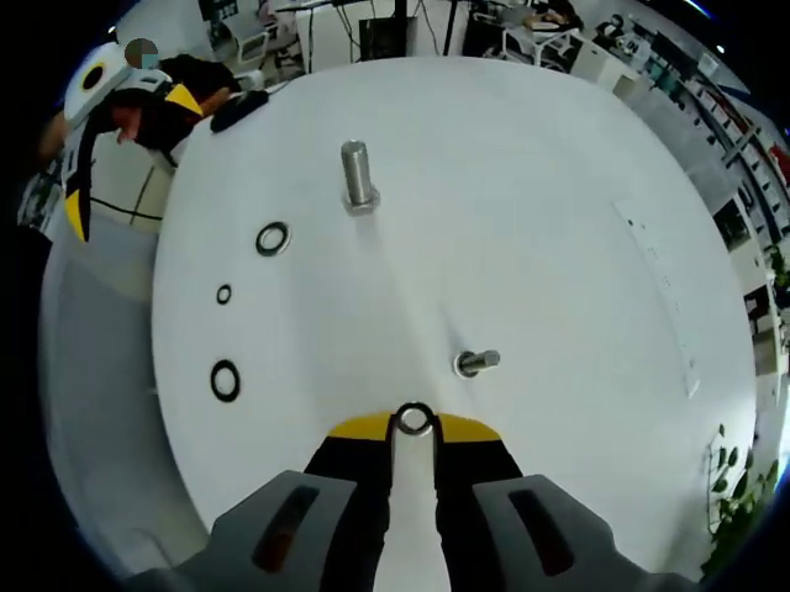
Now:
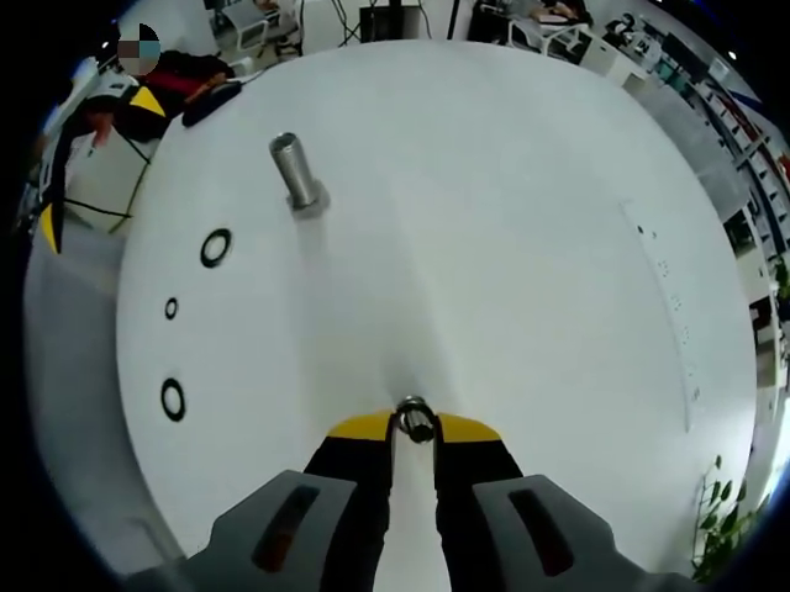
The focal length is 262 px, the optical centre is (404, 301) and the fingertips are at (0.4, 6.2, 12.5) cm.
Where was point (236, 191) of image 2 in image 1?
[286, 190]
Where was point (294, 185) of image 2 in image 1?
[354, 184]
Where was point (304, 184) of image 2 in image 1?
[362, 183]
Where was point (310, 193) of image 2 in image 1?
[367, 191]
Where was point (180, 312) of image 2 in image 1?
[234, 298]
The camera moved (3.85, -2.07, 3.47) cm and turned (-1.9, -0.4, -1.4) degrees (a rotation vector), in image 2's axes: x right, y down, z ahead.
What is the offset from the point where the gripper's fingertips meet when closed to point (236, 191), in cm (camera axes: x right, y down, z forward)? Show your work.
Match in image 1: (286, 190)
Lens distortion: too large to triangulate
Depth ≈ 18.7 cm
Right of the camera ≈ -15.3 cm
Down from the camera ≈ -10.0 cm
Offset = (right, down, depth) - fingertips = (-15.3, -10.0, 18.7) - (0.4, 6.2, 12.5) = (-15.7, -16.2, 6.2) cm
Between the fingers? no
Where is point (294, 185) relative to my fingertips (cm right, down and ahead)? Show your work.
Match in image 1: (354, 184)
Lens distortion: too large to triangulate
Depth ≈ 14.9 cm
Right of the camera ≈ -7.2 cm
Down from the camera ≈ -7.6 cm
Offset = (right, down, depth) - fingertips = (-7.2, -7.6, 14.9) - (0.4, 6.2, 12.5) = (-7.6, -13.8, 2.4) cm
Between the fingers? no
